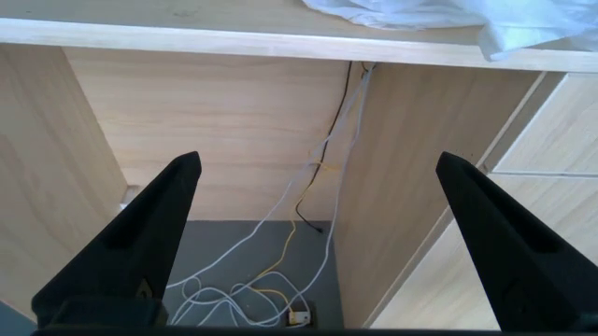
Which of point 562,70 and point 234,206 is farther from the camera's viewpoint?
point 234,206

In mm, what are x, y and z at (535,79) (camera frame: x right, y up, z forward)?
(233, 99, 294)

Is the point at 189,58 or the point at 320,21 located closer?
the point at 320,21

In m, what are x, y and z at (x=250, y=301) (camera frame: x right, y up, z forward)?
(-0.141, -0.383, 0.975)

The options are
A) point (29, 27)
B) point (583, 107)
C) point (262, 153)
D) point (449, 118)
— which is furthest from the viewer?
point (262, 153)

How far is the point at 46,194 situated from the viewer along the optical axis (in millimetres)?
621

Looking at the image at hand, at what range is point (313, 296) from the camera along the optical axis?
99.7 centimetres

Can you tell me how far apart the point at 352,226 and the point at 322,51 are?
682 mm

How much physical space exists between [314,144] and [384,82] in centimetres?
29.8

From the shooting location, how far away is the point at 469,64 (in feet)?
0.87

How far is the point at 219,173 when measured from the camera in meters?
0.95

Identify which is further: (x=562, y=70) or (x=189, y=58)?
(x=189, y=58)

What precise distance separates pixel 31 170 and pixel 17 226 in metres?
0.10

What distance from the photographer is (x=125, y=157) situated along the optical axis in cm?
88.5

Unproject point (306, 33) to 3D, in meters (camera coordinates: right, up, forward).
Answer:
(0.008, 0.120, 0.248)

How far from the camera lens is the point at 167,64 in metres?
0.69

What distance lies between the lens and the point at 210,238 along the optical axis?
108.1 centimetres

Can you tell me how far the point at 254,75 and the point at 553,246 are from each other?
0.70m

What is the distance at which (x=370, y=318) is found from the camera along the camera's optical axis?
73.1 cm

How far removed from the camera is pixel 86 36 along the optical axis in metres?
0.23

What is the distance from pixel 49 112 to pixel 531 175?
0.85m

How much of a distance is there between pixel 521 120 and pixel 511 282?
0.32m

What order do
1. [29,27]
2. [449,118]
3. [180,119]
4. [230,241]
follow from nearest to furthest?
[29,27], [449,118], [180,119], [230,241]
